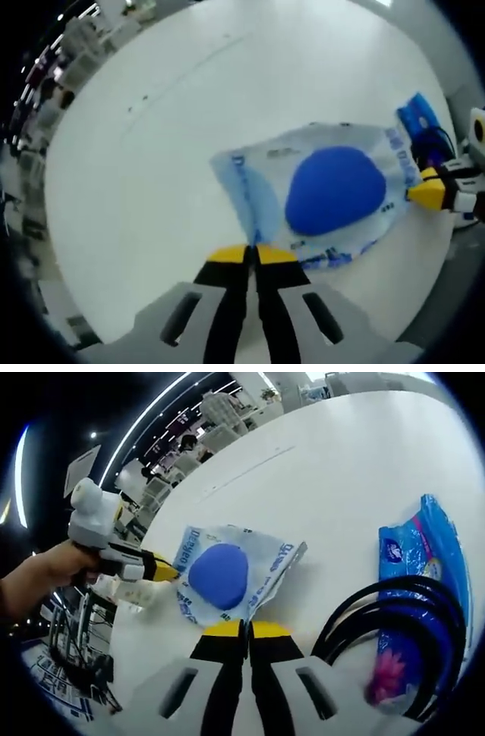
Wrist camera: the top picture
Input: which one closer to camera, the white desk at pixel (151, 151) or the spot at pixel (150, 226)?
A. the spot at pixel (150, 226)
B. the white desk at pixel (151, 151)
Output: A.
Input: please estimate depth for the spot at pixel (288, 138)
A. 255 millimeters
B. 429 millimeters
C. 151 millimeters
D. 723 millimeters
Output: C.
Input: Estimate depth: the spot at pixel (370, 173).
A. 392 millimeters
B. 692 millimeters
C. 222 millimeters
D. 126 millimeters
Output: D.
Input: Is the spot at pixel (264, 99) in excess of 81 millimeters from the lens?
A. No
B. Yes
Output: B.
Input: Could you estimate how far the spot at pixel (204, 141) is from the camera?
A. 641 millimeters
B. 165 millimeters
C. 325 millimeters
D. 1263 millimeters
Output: B.
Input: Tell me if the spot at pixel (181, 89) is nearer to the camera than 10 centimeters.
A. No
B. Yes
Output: A.
